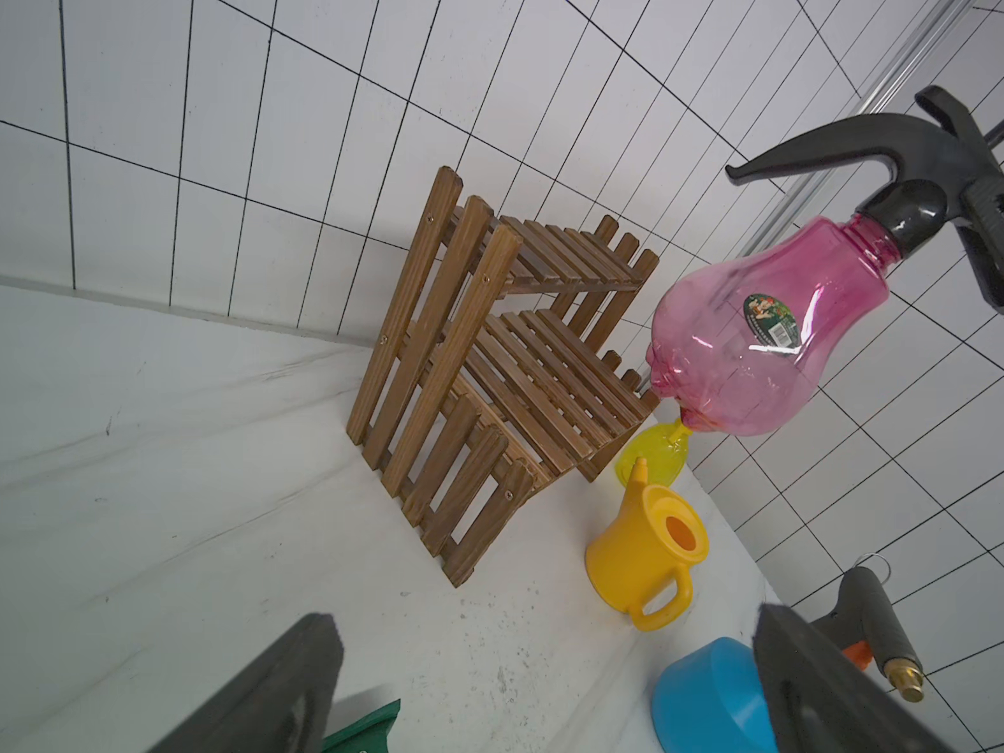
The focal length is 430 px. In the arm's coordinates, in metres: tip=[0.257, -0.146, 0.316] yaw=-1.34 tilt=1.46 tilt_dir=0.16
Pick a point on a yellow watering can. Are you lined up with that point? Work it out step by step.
Yellow watering can: at (650, 548)
Going straight down, the gripper lands: below the picture
Error right in the picture ≈ 0.255 m
Error up in the picture ≈ 0.228 m
Picture right, in the arm's axes = (cos(yaw), sin(yaw)) = (cos(-1.34), sin(-1.34)) = (0.229, -0.973)
Picture up, in the arm's axes = (-sin(yaw), cos(yaw)) = (0.973, 0.229)
Move = error right × picture right + error up × picture up = 0.255 × (0.229, -0.973) + 0.228 × (0.973, 0.229) = (0.280, -0.196) m
Goal = tip + move = (0.257, -0.146) + (0.280, -0.196) = (0.537, -0.342) m
Length of the move = √(0.280² + (-0.196)²) = 0.342 m
Lined up (within 0.02 m)? 0.342 ≥ 0.02, so no
